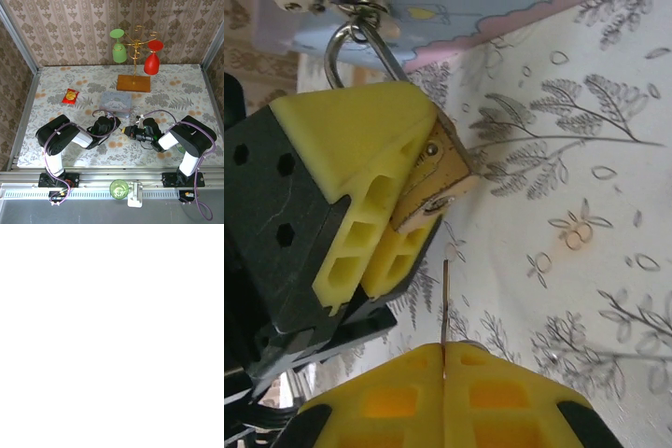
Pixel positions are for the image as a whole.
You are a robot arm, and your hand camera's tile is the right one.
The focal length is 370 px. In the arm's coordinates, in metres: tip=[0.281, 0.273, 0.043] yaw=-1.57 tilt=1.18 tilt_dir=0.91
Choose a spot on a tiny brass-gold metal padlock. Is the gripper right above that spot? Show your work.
Tiny brass-gold metal padlock: pixel (437, 182)
Spot straight below the gripper: (533, 350)
Offset right in the image ≈ 0.001 m
Offset up in the image ≈ 0.047 m
Image right, in the arm's axes = (cos(yaw), sin(yaw)) = (cos(-1.57), sin(-1.57)) = (0.001, -1.000)
Image up, in the arm's axes = (-sin(yaw), cos(yaw)) = (1.000, 0.001)
Move = offset right × image right + offset up × image up = 0.001 × (0.001, -1.000) + 0.047 × (1.000, 0.001) = (0.047, -0.001) m
Goal = tip + move = (0.281, 0.273) + (0.047, -0.001) = (0.328, 0.272) m
Length of the move = √(0.047² + (-0.001)²) = 0.047 m
Lined up (within 0.02 m)? 0.047 ≥ 0.02, so no
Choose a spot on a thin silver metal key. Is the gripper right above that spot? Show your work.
Thin silver metal key: pixel (445, 301)
Spot straight below the gripper: (533, 350)
Offset right in the image ≈ -0.046 m
Offset up in the image ≈ 0.013 m
Image right, in the arm's axes = (cos(yaw), sin(yaw)) = (cos(-1.57), sin(-1.57)) = (0.001, -1.000)
Image up, in the arm's axes = (-sin(yaw), cos(yaw)) = (1.000, 0.001)
Move = offset right × image right + offset up × image up = -0.046 × (0.001, -1.000) + 0.013 × (1.000, 0.001) = (0.013, 0.046) m
Goal = tip + move = (0.281, 0.273) + (0.013, 0.046) = (0.294, 0.319) m
Length of the move = √(0.013² + 0.046²) = 0.048 m
Lined up (within 0.02 m)? 0.048 ≥ 0.02, so no
